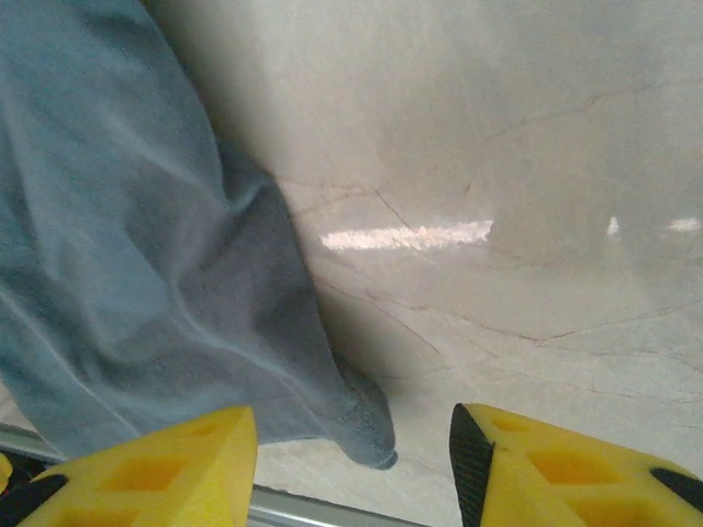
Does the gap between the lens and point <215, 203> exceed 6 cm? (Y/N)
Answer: Y.
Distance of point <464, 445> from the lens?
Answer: 8.3 cm.
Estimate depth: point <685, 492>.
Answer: 5.7 cm.
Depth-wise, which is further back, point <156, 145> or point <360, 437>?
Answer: Point <360, 437>.
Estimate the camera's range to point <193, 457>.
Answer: 6.9 cm.
